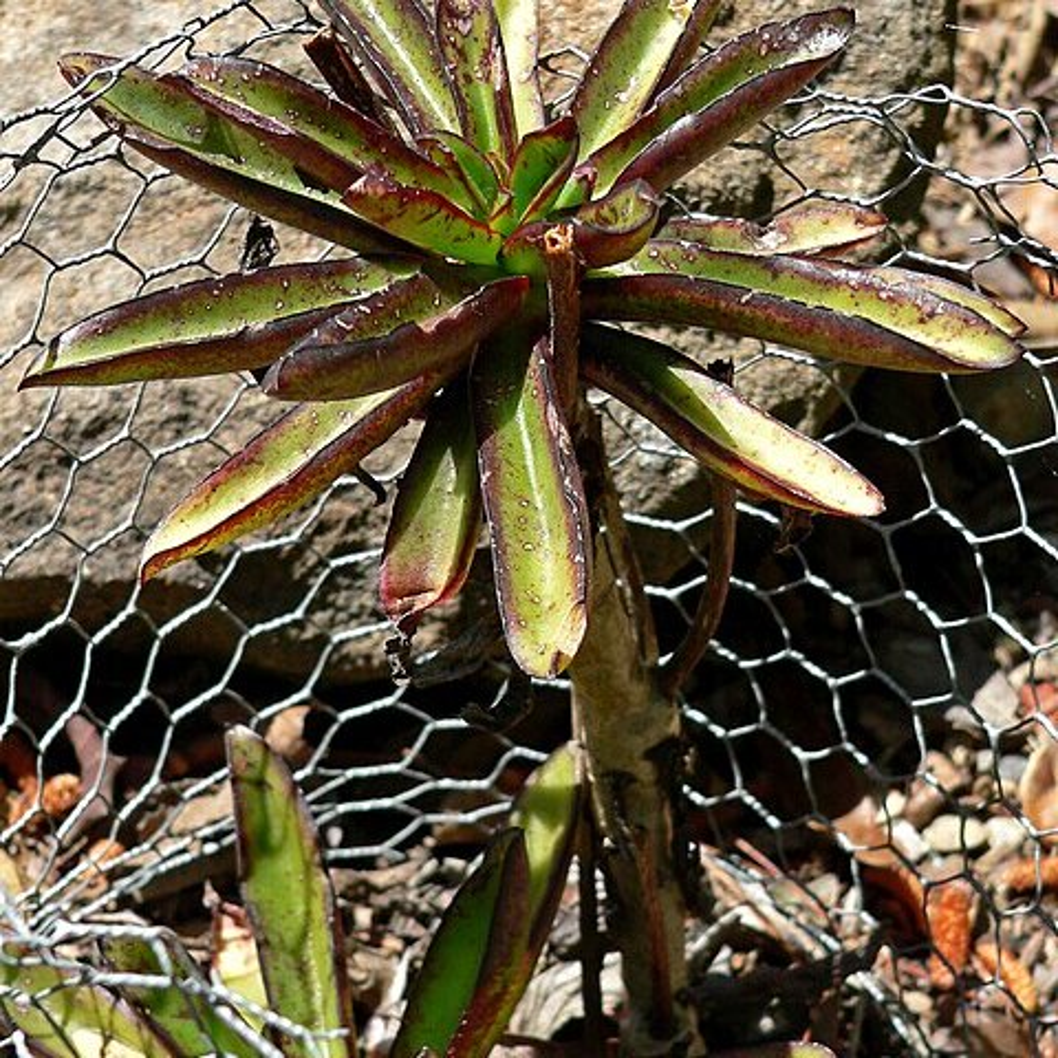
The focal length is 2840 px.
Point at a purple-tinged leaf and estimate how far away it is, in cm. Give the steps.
Location: (805, 307)
Opposite edges: (589, 281), (1017, 347)
Size in pixels = sqrt((1017 - 589)^2 + (347 - 281)^2) = 433 px
Actual size ≈ 12.9 cm
Depth = focal length * actual size / size in pixels = 2840 * 12.9 / 433 = 84.6 cm
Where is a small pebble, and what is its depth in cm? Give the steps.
Location: (955, 834)
Opposite edges: (922, 834), (986, 836)
Size in pixels = sqrt((986 - 922)^2 + (836 - 834)^2) = 64 px
Actual size ≈ 2.6 cm
Depth = focal length * actual size / size in pixels = 2840 * 2.6 / 64 = 115.4 cm
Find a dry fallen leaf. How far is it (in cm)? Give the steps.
Location: (951, 929)
Opposite edges: (946, 988), (953, 880)
Size in pixels = sqrt((953 - 946)^2 + (988 - 880)^2) = 108 px
Actual size ≈ 4.3 cm
Depth = focal length * actual size / size in pixels = 2840 * 4.3 / 108 = 113.1 cm
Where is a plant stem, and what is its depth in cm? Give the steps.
Location: (631, 781)
Opposite edges: (596, 424), (657, 1054)
Size in pixels = sqrt((657 - 596)^2 + (1054 - 424)^2) = 633 px
Actual size ≈ 21.9 cm
Depth = focal length * actual size / size in pixels = 2840 * 21.9 / 633 = 98.3 cm
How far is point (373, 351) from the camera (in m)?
0.804
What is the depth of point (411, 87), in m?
0.903
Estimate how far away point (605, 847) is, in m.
1.012
